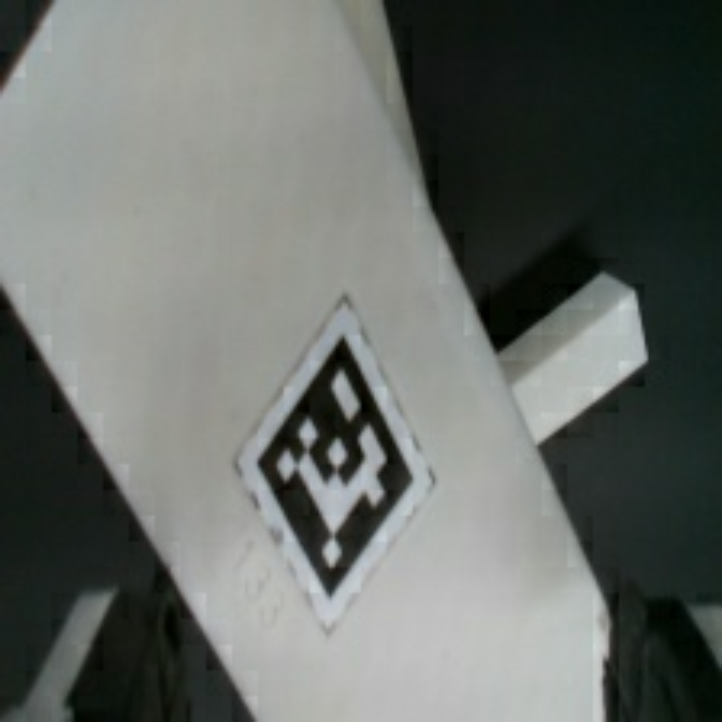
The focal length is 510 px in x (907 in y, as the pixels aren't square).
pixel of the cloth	no cloth in view
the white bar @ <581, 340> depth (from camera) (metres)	0.231
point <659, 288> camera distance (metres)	0.261
